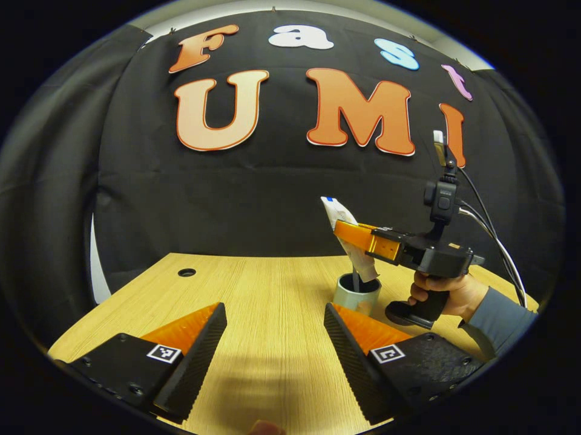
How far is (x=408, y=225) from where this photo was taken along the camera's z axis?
665 mm

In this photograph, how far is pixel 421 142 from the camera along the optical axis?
0.55 m

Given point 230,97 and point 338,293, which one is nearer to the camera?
point 338,293

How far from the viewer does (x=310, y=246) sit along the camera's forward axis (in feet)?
2.19

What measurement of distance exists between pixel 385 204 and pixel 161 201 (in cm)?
78.0

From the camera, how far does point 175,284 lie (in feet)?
1.41

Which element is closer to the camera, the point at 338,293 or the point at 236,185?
the point at 338,293

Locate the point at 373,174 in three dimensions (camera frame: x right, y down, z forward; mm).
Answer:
(275, -160, 586)

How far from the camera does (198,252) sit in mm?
638

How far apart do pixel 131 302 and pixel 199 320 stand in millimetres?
403

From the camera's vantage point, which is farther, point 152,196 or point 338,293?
point 152,196

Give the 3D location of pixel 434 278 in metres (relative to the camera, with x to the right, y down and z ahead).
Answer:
(0.177, 0.081, 0.175)

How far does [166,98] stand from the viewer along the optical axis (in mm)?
431

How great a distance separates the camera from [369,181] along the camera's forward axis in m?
0.59

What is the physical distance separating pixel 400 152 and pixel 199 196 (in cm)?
69.7

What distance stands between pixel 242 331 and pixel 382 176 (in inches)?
25.14

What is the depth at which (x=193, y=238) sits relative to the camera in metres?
0.62

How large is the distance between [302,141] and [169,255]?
2.142 feet

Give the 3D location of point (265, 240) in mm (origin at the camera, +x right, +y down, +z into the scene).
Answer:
(-82, 87, 643)

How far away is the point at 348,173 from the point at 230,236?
1.485ft

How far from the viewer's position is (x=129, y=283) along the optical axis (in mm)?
384
